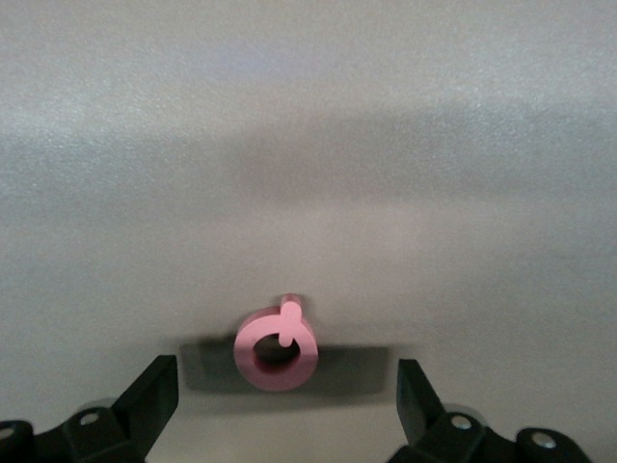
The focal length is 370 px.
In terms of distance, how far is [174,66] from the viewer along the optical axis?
0.409 ft

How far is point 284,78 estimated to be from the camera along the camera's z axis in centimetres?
12.6

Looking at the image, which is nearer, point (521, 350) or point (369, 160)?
point (369, 160)

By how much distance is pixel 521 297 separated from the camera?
14.7cm

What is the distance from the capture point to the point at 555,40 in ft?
0.41

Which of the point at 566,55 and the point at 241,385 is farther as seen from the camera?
the point at 241,385

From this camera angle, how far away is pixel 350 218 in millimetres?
138

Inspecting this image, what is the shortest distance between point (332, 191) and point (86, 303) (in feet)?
0.34

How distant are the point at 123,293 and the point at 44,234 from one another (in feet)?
0.12

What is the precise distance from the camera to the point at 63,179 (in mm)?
133

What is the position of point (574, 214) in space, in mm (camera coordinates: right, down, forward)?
(99, -8, 140)

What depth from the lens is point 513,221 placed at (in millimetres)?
140

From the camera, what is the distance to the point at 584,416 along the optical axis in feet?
0.53

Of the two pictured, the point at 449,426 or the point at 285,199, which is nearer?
the point at 449,426

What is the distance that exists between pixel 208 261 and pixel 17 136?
3.09 inches

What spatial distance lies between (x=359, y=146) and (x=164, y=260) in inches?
3.30

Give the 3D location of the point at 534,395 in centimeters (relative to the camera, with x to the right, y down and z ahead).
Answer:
(9.6, 6.9, 15.9)

